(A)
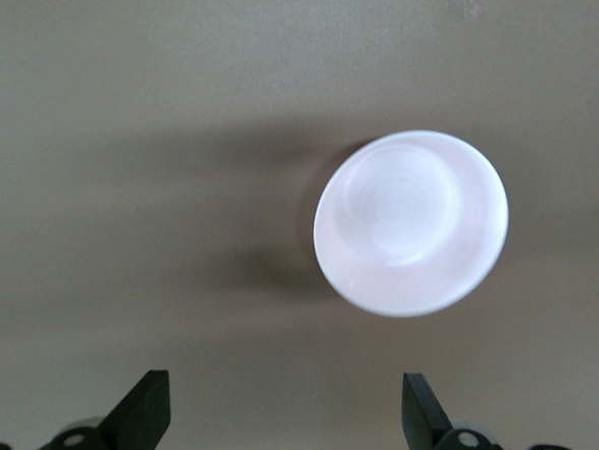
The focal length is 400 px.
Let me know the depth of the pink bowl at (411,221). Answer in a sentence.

The image puts the pink bowl at (411,221) at a depth of 292 mm.

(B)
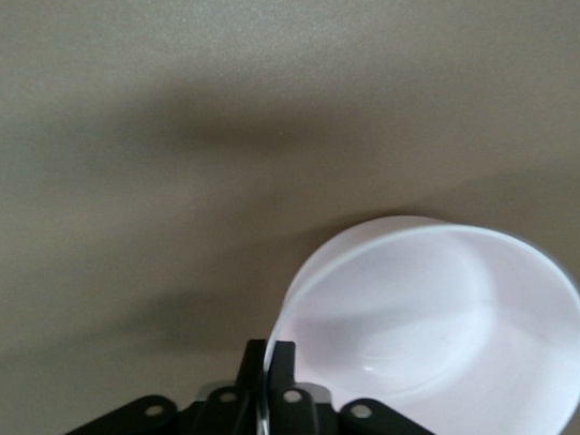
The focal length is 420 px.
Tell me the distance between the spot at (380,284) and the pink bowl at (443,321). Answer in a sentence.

A straight line from the spot at (380,284) to the pink bowl at (443,321) would be 36 mm long.

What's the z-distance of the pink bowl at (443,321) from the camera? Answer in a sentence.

The distance between the lens and the pink bowl at (443,321) is 186 mm.

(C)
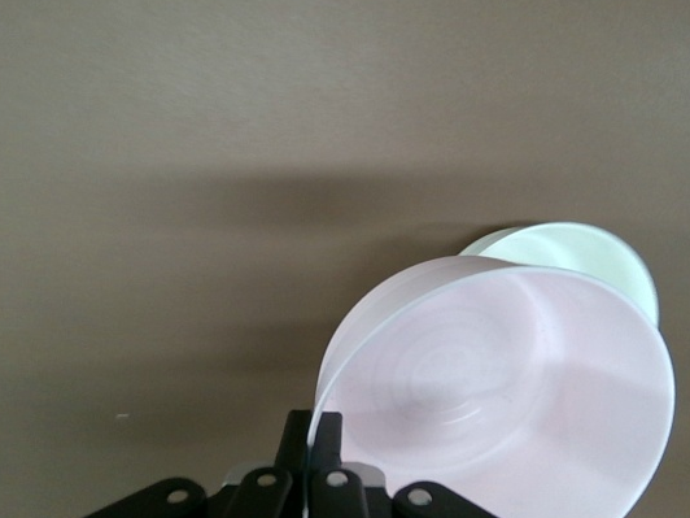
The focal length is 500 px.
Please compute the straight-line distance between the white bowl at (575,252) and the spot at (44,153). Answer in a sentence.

Measured in 3D, the distance from the white bowl at (575,252) to the spot at (44,153) is 296 mm.

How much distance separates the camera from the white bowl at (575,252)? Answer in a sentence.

Along the camera's viewing axis, the white bowl at (575,252) is 293 mm out.

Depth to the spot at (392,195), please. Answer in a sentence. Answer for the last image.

The spot at (392,195) is at a depth of 282 mm.

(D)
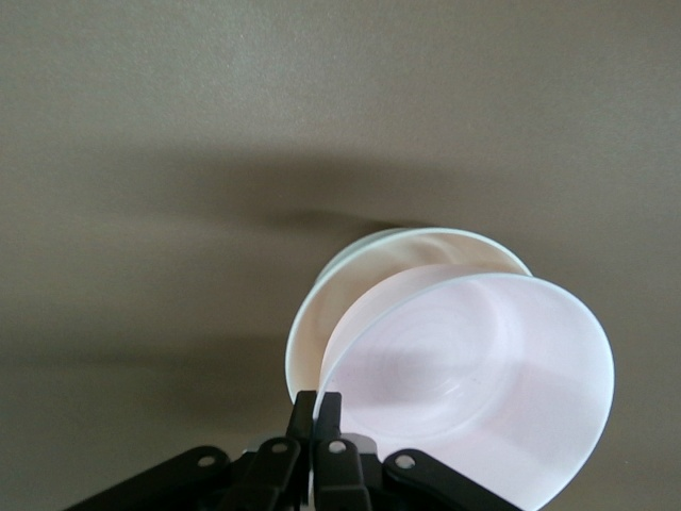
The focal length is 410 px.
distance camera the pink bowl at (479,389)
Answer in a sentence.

The camera's distance to the pink bowl at (479,389) comes out to 204 mm.

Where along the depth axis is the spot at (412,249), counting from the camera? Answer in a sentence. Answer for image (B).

The z-distance from the camera to the spot at (412,249) is 174 mm.

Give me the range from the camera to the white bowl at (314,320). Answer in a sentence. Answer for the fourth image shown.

From the lens, the white bowl at (314,320) is about 216 mm away.

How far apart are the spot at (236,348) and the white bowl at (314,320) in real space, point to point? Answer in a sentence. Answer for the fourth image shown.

The straight-line distance between the spot at (236,348) and the white bowl at (314,320) is 48 mm.

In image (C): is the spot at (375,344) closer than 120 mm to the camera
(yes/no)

no

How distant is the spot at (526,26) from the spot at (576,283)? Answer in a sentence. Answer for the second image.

The straight-line distance between the spot at (576,283) and the spot at (526,26) is 116 mm.

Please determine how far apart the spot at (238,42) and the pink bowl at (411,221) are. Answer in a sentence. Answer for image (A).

A straight line from the spot at (238,42) to the pink bowl at (411,221) would be 171 mm long.

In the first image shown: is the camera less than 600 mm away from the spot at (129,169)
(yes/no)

yes

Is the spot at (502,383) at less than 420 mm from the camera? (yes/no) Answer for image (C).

yes

